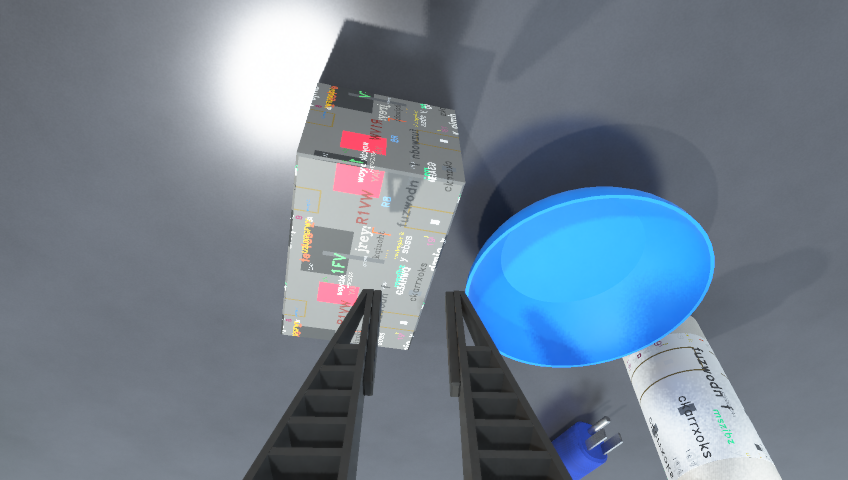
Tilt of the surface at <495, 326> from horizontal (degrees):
60
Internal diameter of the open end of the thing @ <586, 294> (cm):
10.3
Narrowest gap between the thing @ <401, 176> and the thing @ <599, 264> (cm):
2.0
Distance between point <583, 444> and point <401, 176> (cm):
25.4
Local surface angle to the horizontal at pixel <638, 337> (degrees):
71
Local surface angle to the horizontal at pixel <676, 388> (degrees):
90
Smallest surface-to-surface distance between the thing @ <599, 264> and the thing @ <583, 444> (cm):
9.0
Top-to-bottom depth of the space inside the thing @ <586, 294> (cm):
2.6
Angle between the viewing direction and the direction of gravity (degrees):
41
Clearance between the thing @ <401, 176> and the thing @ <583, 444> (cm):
17.2
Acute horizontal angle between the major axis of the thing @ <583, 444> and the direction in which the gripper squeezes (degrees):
64
